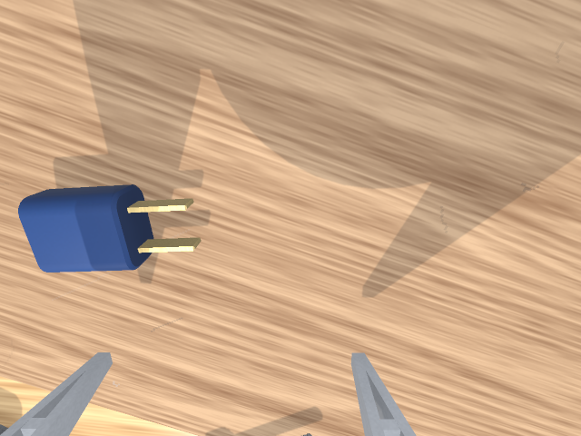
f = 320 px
### please estimate depth for the spot at <424, 429>
13.1 cm

### Is the plug at <96, 228> more than 5 cm from where the picture was taken? Answer yes or no.
Yes

### Roughly how far is the plug at <96, 228> from the spot at <246, 413> in the actual scene?
9.7 cm

### depth from camera for the spot at <375, 168>
9.4 cm

### Let me check the distance from the spot at <414, 273> to the spot at <375, 168>.
3.8 cm

### 5 cm: is the spot at <194, 174> farther than that from the camera? Answer yes or no.
Yes

### Between the spot at <69, 361> and the spot at <176, 84>, how far is it?
11.8 cm

### What is the distance between the spot at <194, 174> and the spot at <424, 429>, measured point to point?
13.3 cm

